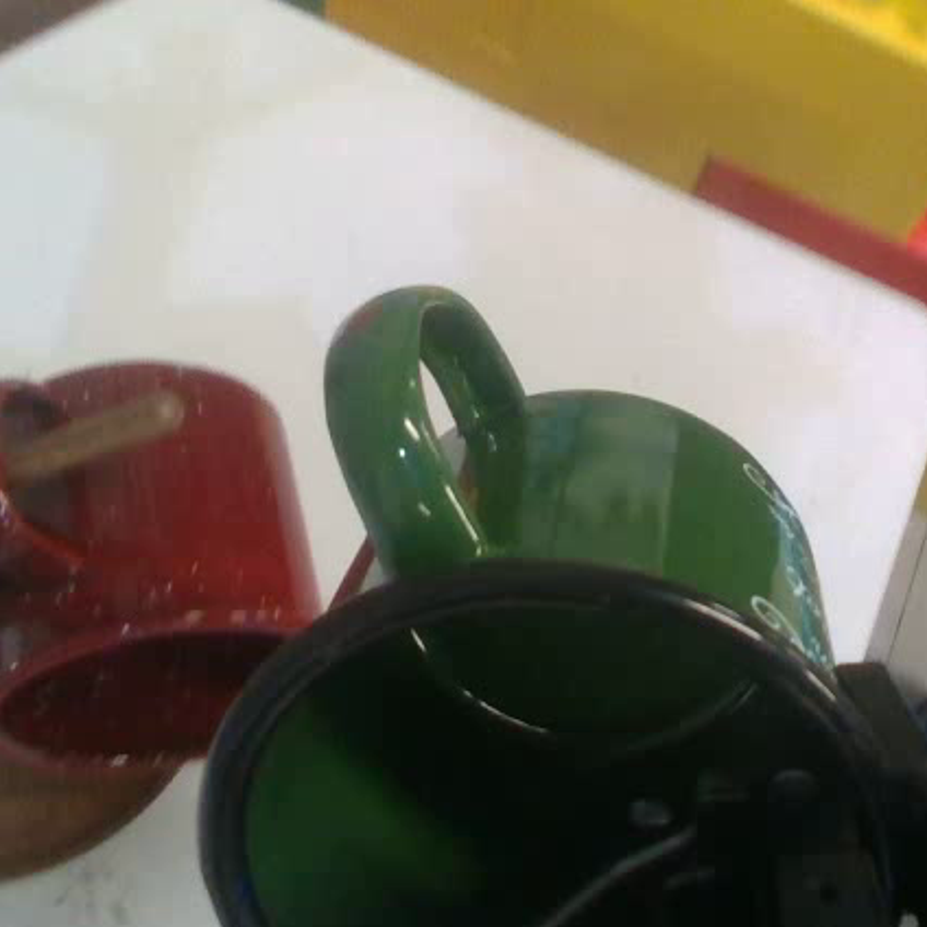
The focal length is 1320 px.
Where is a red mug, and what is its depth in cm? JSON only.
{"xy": [158, 571], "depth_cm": 33.1}
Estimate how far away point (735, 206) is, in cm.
101.9
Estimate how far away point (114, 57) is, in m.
0.556
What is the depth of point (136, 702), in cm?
40.5
